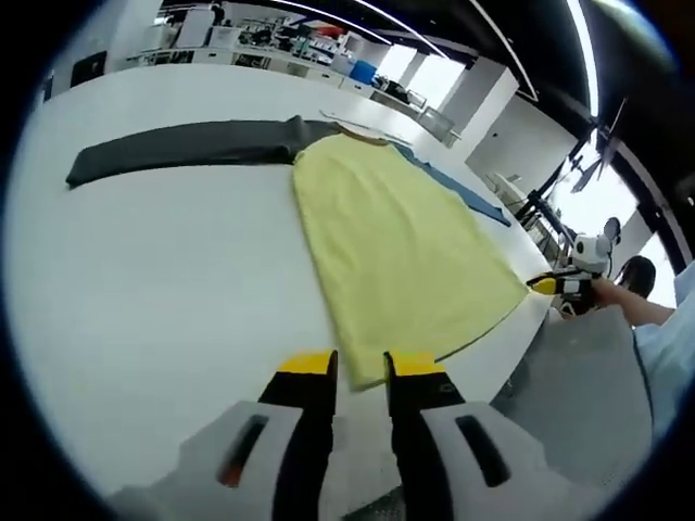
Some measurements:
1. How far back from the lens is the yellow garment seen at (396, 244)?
Roughly 9.3 inches
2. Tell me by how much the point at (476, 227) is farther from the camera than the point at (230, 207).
Roughly 8.5 inches
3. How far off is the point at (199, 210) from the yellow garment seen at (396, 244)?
Roughly 7.6 inches
